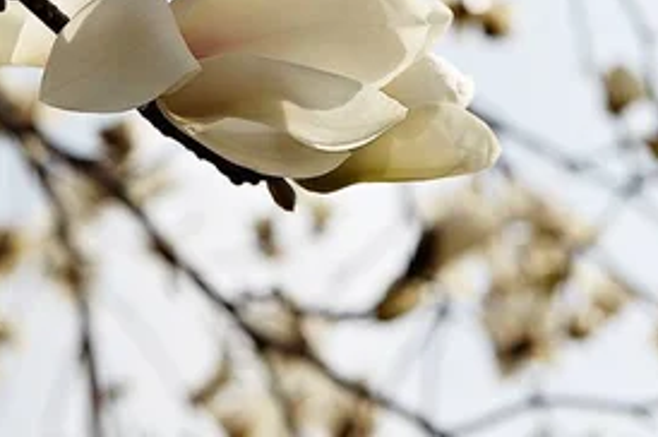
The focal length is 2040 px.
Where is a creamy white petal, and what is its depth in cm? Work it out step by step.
Pixel: (315, 15)
Endpoints: (178, 13), (431, 22)
Span in the image = √((431 − 178)² + (22 − 13)²) = 253 px
Physical span ≈ 4.8 cm
Distance from the camera = focal length × physical span / span in the image = 2040 × 4.8 / 253 = 38.7 cm
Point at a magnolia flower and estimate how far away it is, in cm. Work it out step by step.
Pixel: (282, 54)
Endpoints: (70, 25), (469, 82)
Span in the image = √((469 − 70)² + (82 − 25)²) = 403 px
Physical span ≈ 7.6 cm
Distance from the camera = focal length × physical span / span in the image = 2040 × 7.6 / 403 = 38.5 cm
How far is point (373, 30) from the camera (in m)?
0.384
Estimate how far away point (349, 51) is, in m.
0.386
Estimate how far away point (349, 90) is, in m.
0.377
